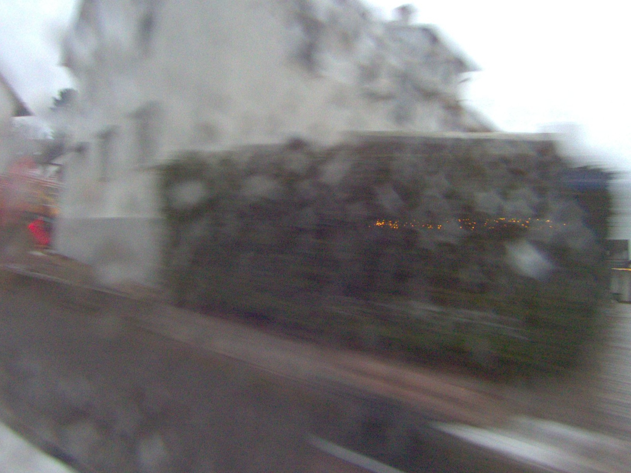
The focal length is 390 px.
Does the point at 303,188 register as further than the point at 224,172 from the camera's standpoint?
No

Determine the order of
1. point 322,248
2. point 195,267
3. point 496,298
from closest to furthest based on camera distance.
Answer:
1. point 496,298
2. point 322,248
3. point 195,267

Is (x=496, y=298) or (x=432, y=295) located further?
(x=432, y=295)

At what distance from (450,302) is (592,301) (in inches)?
58.6

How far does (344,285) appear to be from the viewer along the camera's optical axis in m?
4.08

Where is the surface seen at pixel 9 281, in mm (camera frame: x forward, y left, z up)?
(6611, 5434, -760)

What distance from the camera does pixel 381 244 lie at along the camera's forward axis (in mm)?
3886

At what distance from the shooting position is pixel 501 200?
3338 mm

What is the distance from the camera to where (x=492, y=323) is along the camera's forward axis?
3.50 metres

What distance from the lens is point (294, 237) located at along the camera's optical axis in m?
4.56

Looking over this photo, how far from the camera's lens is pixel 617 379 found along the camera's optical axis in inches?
220

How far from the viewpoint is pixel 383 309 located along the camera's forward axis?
390 centimetres

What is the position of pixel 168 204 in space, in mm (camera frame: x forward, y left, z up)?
(5129, 1967, 412)

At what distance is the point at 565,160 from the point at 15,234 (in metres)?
19.3

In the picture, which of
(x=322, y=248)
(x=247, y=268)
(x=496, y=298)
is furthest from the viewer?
(x=247, y=268)

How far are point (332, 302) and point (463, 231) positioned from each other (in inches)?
58.5

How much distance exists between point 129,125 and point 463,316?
26.1ft

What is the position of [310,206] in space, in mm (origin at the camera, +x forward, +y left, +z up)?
(4301, 62, 314)

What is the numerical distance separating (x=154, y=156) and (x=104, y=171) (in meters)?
3.32

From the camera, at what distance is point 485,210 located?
3.42 meters

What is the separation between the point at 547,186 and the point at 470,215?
0.63 metres

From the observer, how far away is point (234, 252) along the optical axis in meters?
4.73

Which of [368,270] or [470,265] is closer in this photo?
[470,265]
